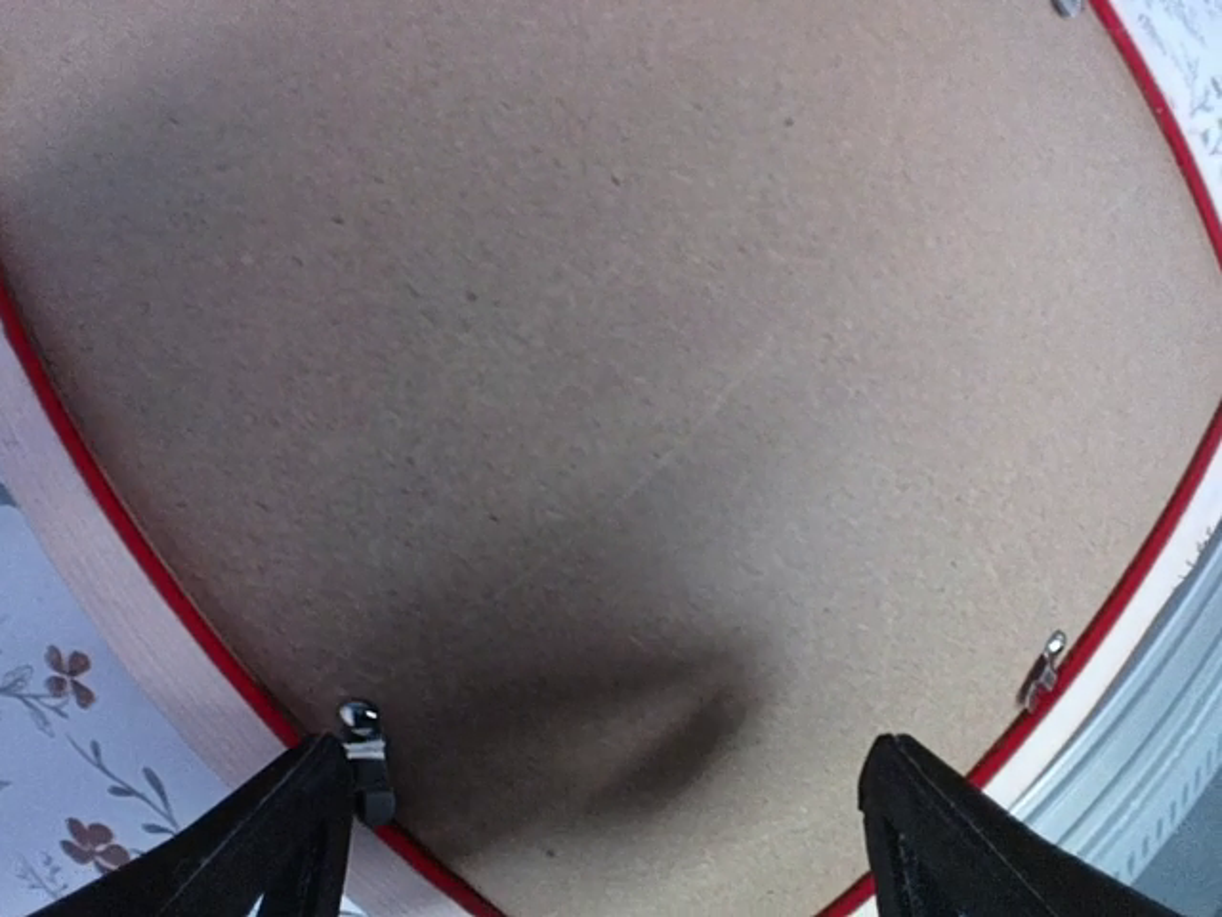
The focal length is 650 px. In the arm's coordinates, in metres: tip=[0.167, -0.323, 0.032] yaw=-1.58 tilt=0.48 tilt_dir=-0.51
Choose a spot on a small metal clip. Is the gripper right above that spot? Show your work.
Small metal clip: at (1041, 679)
Where the gripper would land: (582, 728)
Gap right in the image ≈ 0.122 m
Gap up in the image ≈ -0.011 m (as if seen from straight overhead; perspective puts the point's pixel above the landing spot)
Image right, in the arm's axes = (cos(yaw), sin(yaw)) = (cos(-1.58), sin(-1.58)) = (-0.009, -1.000)
Image up, in the arm's axes = (-sin(yaw), cos(yaw)) = (1.000, -0.009)
Move = gap right × image right + gap up × image up = 0.122 × (-0.009, -1.000) + (-0.011) × (1.000, -0.009) = (-0.012, -0.122) m
Goal = tip + move = (0.167, -0.323) + (-0.012, -0.122) = (0.155, -0.445) m
Length of the move = √((-0.012)² + (-0.122)²) = 0.123 m
Lined up (within 0.02 m)? 0.123 ≥ 0.02, so no
